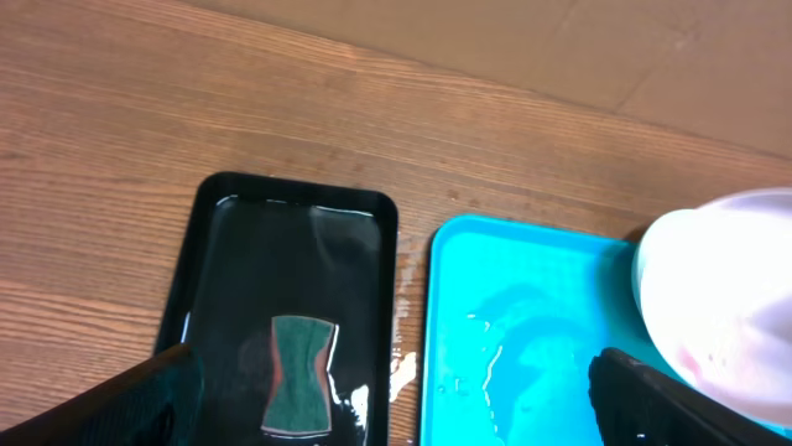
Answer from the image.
Operator: how much left or right till im lined up with the green sponge
Robot: left: 8.1 centimeters
Operator: how much left or right till im lined up with the turquoise tray at pixel (x=520, y=371)
Robot: right: 12.1 centimeters
Operator: how much left or right till im lined up with the wet black tray at pixel (x=203, y=236)
Robot: left: 18.4 centimeters
Operator: how far in front of the tool tip is the wet black tray at pixel (x=203, y=236), along the approach
Robot: ~26.5 centimeters
Operator: How far to go forward till I'm level with the turquoise tray at pixel (x=520, y=371)?
Robot: ~22.0 centimeters
